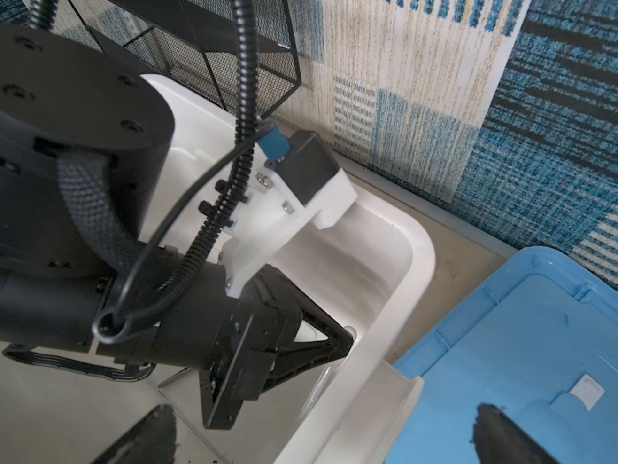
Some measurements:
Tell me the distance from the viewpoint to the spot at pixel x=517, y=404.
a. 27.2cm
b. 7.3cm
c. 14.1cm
a
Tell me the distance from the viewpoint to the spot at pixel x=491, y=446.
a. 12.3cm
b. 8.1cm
b
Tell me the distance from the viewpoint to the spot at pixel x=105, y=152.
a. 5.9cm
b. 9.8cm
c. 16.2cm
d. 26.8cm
b
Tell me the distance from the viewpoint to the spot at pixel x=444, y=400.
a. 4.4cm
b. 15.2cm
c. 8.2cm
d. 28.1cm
d
